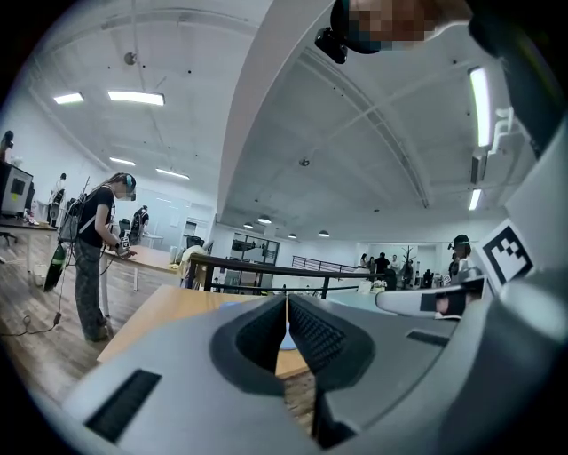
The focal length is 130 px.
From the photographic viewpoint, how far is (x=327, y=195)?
460.5cm

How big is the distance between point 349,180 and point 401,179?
1.474m

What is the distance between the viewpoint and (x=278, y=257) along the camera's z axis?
23.432 feet

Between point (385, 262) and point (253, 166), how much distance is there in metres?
5.953

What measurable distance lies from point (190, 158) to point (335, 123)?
4.600 meters

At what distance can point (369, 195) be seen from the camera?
3.885m

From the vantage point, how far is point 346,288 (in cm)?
189.6

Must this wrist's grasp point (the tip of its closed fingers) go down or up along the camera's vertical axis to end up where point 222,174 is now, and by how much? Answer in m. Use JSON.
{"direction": "up", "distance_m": 0.946}

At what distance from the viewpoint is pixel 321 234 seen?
625.9 centimetres

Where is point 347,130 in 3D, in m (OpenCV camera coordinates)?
(1.174, -1.871, 2.014)

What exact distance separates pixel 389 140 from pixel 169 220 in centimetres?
672.7

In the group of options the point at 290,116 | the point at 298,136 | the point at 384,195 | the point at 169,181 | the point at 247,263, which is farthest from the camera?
the point at 169,181

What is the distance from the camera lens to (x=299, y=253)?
287.12 inches

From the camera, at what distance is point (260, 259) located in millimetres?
6935

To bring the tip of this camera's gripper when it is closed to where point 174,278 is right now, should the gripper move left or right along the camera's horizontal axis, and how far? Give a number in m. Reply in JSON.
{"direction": "left", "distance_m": 1.116}

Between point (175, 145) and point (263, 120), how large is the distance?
10.359 ft

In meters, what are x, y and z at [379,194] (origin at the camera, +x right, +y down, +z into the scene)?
(3.056, -1.168, 3.701)

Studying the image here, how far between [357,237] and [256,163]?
4993mm

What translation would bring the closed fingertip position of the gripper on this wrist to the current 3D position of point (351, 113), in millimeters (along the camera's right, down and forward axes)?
(1106, -2017, 1564)

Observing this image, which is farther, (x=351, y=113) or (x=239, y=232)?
(x=239, y=232)

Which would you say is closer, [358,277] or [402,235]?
[358,277]

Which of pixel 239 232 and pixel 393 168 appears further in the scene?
pixel 239 232

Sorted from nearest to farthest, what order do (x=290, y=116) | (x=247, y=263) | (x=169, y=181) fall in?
(x=247, y=263) → (x=290, y=116) → (x=169, y=181)

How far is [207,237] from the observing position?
4.872 m

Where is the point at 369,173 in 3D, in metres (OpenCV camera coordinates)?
(2.242, -1.494, 3.019)

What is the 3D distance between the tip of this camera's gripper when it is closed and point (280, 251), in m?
7.225

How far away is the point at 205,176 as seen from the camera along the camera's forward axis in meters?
4.618
